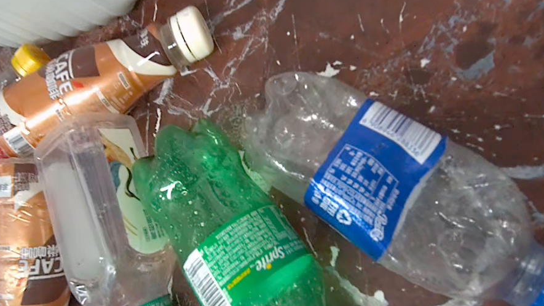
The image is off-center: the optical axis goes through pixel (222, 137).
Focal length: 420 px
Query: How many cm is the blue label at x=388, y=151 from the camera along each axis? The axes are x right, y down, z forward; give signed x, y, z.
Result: (7.9, 0.1, 18.7)
